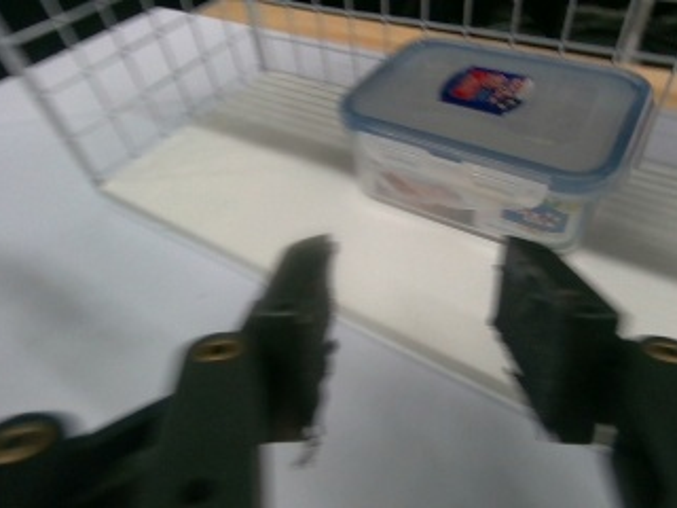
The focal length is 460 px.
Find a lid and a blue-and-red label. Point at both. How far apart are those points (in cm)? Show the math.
Lid: pixel (542, 113), depth ≈ 19.1 cm
Blue-and-red label: pixel (489, 89), depth ≈ 20.5 cm
Gap across the image ≈ 2.4 cm
Depth gap = 20.5 - 19.1 = 1.4 cm
Straight-line distance = √(gap across the image² + depth gap²) = √(2.4² + 1.4²) = 2.8 cm
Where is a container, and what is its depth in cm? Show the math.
Pixel: (500, 136)
Edges: (342, 111), (629, 167)
Size in the image = √((629 - 342)² + (167 - 111)²) = 292 px
True size ≈ 11.9 cm
Distance = focal length × true size / size in the image = 460 × 11.9 / 292 = 18.7 cm
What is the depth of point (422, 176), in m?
0.203
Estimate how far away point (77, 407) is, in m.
0.190
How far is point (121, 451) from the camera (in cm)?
6.5
